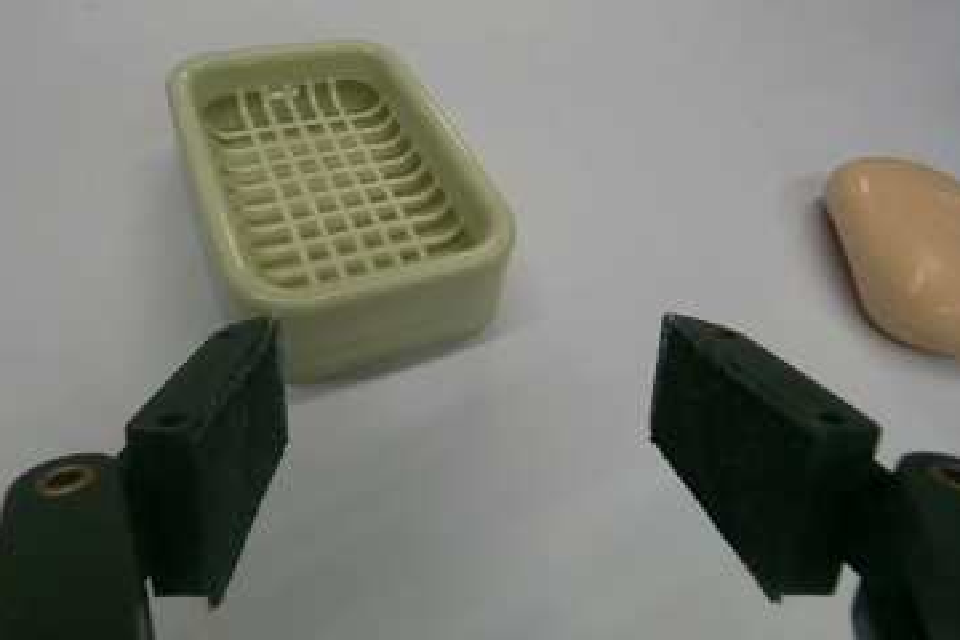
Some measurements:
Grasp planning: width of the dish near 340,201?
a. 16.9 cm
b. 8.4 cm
b. 8.4 cm
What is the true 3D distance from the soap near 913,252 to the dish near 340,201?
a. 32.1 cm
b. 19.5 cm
b. 19.5 cm
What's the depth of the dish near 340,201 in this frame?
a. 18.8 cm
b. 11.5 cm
a. 18.8 cm
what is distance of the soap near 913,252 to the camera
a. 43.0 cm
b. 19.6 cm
b. 19.6 cm
